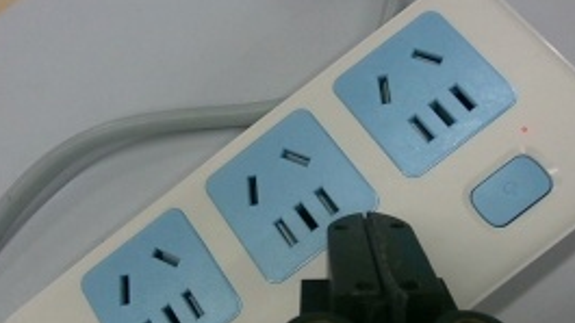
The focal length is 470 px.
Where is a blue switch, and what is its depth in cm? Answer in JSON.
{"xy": [513, 189], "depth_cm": 11.0}
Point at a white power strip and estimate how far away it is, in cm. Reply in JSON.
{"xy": [565, 102], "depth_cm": 11.1}
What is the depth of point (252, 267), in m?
0.117
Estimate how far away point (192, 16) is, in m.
0.174
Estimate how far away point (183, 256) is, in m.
0.120
